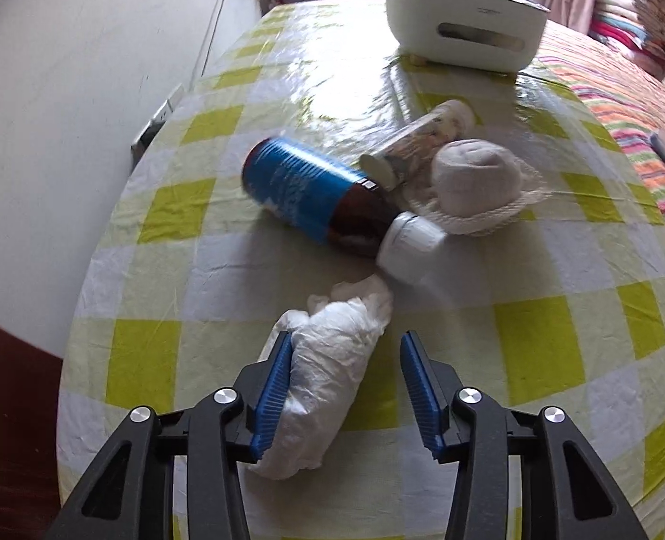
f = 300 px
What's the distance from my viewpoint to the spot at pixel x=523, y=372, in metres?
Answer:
0.123 m
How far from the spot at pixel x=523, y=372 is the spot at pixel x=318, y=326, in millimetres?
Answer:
109 mm
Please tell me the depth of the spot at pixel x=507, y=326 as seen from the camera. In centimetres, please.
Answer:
13.7 cm
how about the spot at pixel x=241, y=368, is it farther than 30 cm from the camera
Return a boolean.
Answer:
False
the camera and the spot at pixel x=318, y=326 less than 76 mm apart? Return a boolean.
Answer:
False
